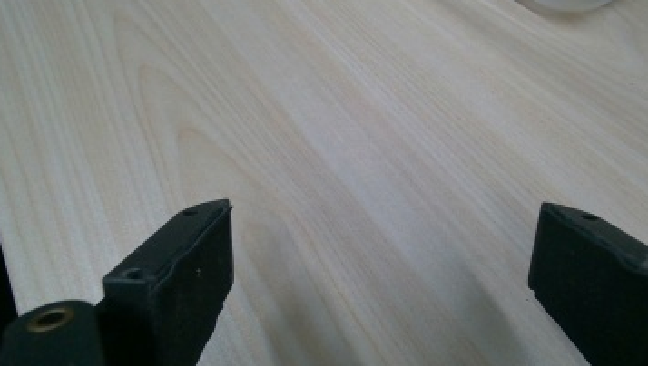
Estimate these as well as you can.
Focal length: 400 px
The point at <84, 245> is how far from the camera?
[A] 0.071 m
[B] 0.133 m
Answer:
B
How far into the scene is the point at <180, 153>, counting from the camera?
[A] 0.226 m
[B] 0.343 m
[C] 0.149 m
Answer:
C
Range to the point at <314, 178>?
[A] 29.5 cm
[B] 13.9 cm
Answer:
B
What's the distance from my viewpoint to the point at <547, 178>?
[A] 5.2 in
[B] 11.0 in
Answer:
A
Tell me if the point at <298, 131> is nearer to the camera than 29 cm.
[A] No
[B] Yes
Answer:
B
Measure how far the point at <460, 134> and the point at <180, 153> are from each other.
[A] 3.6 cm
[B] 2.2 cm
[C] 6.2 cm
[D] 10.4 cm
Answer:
D
